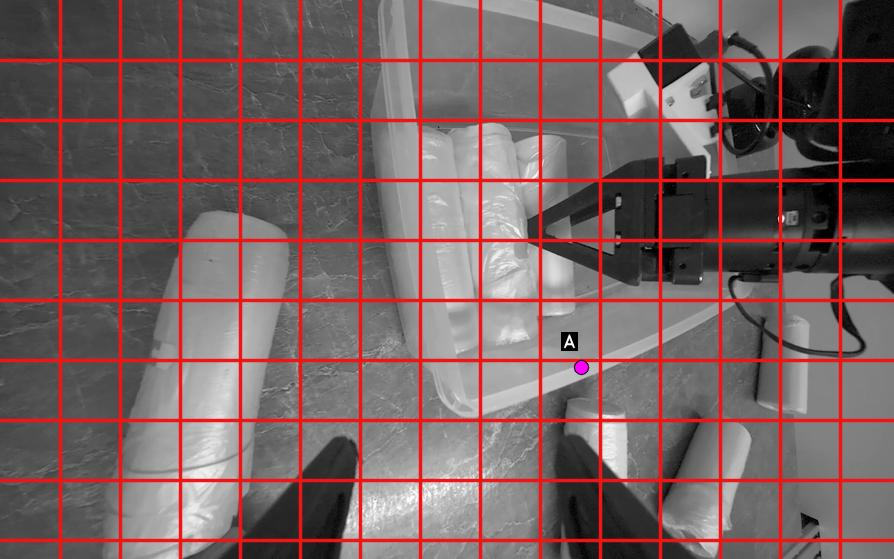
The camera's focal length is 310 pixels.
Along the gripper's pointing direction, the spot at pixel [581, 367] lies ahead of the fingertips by 8 centimeters.
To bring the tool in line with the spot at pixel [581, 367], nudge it right.
